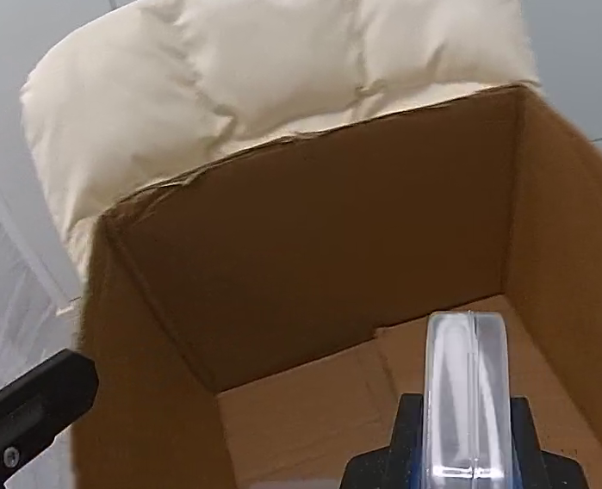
From where the picture was taken, the spot at pixel (538, 87) is about 48 cm away.
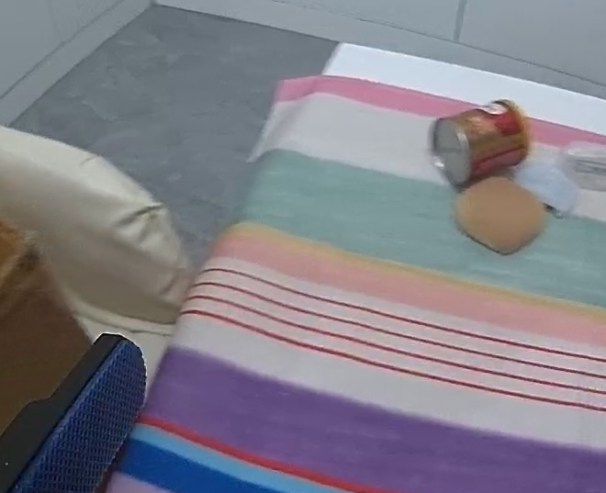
From where the picture was taken, the spot at pixel (229, 454) is about 31 cm away.
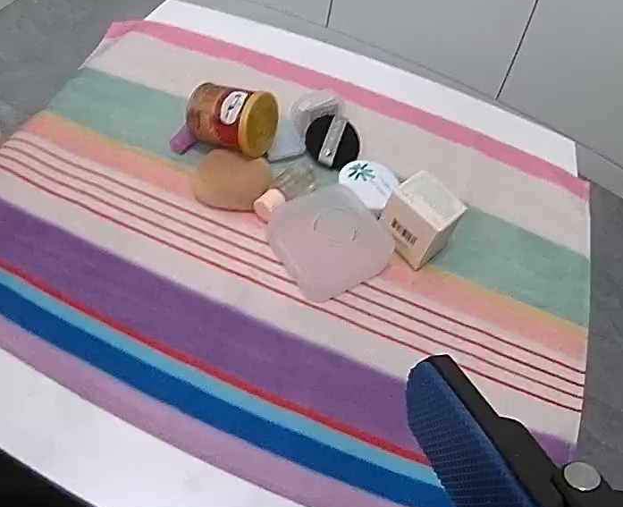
From where the picture was taken, the spot at pixel (506, 345) is about 42 cm away.
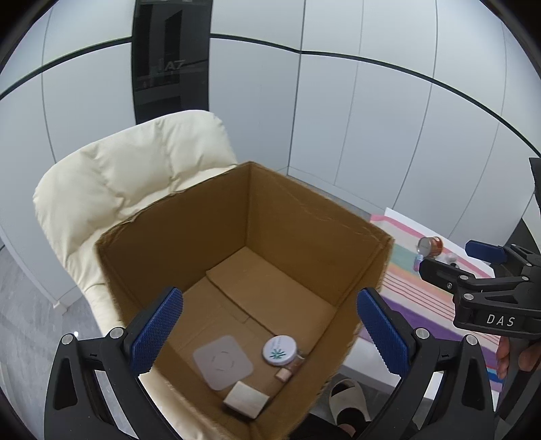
From where the picture was taken, the spot at pixel (384, 202) is about 125 cm away.
